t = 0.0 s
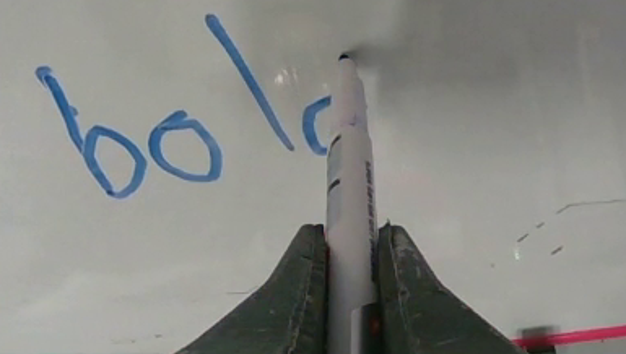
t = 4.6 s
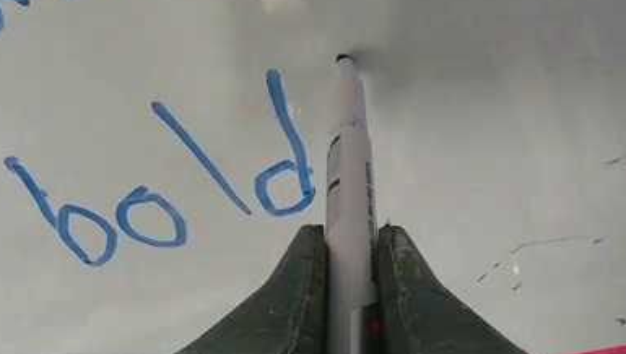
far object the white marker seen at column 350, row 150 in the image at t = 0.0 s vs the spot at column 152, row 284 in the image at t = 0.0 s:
the spot at column 152, row 284 in the image at t = 0.0 s
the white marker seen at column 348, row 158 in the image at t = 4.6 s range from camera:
148 mm
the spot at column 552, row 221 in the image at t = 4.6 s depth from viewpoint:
220 mm
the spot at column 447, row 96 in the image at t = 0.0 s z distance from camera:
191 mm
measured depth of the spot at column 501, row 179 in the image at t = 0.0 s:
211 mm
